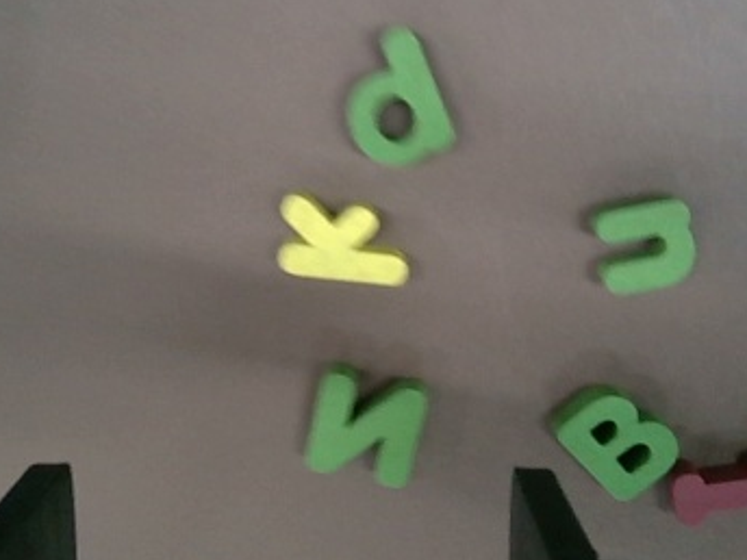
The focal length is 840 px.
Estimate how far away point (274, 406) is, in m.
0.246
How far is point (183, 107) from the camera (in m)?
0.225
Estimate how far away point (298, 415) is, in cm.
24.6
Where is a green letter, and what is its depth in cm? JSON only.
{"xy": [391, 417], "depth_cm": 23.7}
